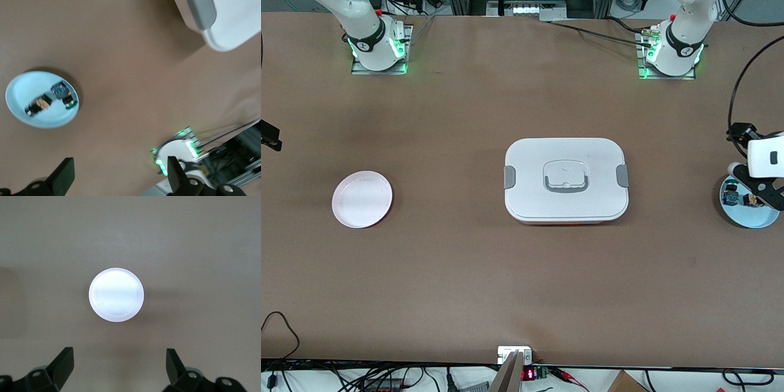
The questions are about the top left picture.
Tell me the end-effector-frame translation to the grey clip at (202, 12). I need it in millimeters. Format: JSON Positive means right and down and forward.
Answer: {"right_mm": 135, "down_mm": -206, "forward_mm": 132}
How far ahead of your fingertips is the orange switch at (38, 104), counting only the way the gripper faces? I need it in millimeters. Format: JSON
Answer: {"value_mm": 274}
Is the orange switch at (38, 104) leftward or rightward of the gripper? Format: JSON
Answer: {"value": "left"}
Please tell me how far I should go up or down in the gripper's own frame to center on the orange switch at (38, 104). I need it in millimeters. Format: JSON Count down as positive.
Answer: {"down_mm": -25}
